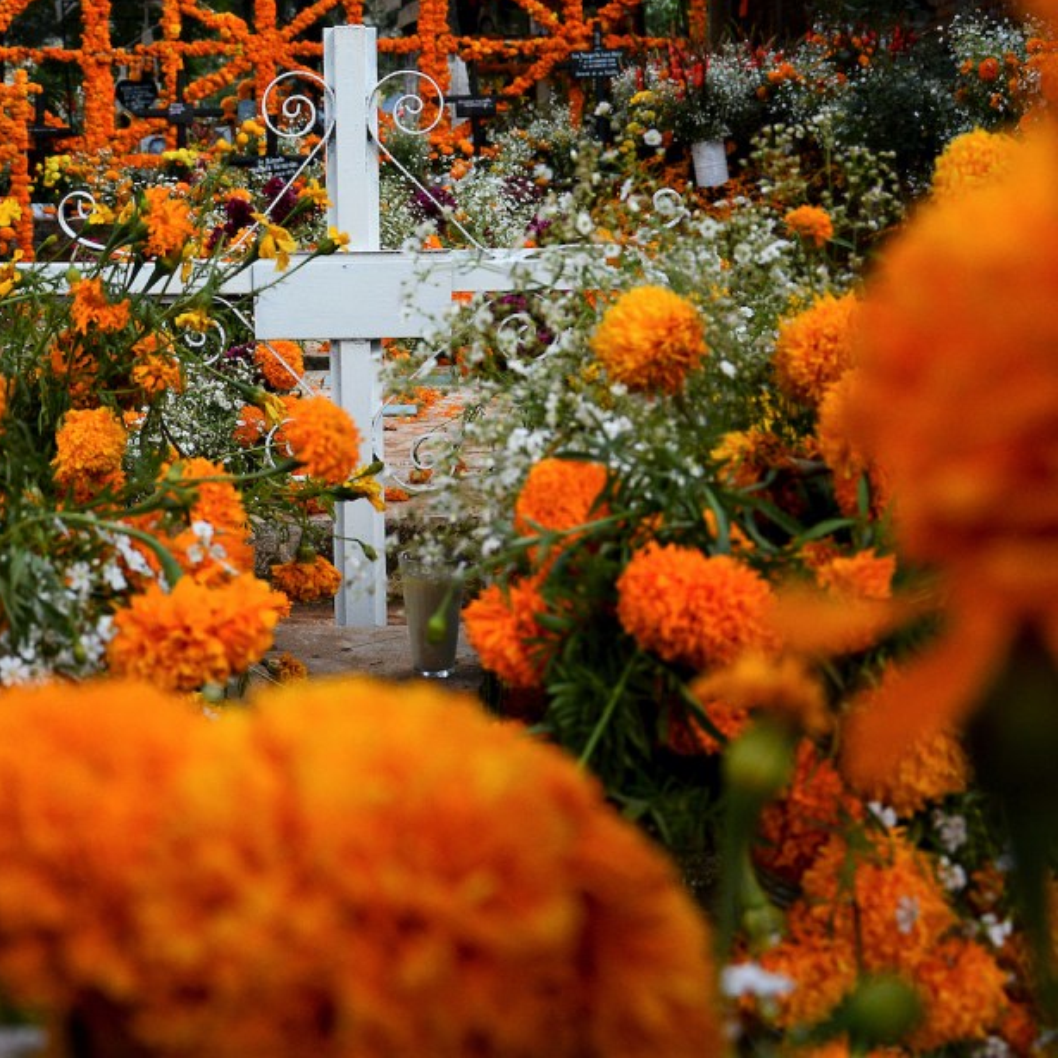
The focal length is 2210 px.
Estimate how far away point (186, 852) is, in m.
0.992
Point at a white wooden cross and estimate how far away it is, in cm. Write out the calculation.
Pixel: (369, 298)
Edges: (364, 624), (369, 30)
Span in pixels = √((369 − 364)² + (624 − 30)²) = 594 px
Actual span ≈ 71.8 cm
Distance = focal length × actual span / span in pixels = 2210 × 71.8 / 594 = 267.1 cm
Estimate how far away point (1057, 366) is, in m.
0.959
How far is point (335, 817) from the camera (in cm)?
98.7
